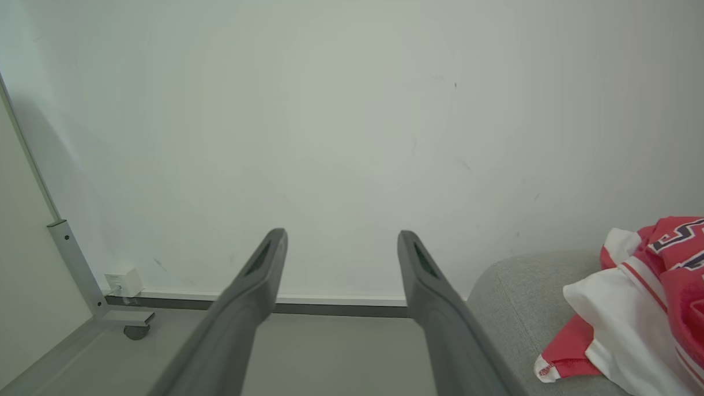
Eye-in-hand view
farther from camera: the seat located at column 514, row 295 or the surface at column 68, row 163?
The surface at column 68, row 163.
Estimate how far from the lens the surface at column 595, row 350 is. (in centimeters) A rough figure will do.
24 centimeters.
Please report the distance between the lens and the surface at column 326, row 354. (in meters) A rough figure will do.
0.69 meters.
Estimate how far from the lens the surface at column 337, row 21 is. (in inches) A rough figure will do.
23 inches.
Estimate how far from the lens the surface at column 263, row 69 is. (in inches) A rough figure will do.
25 inches.
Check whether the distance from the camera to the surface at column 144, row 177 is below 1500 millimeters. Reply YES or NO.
YES.
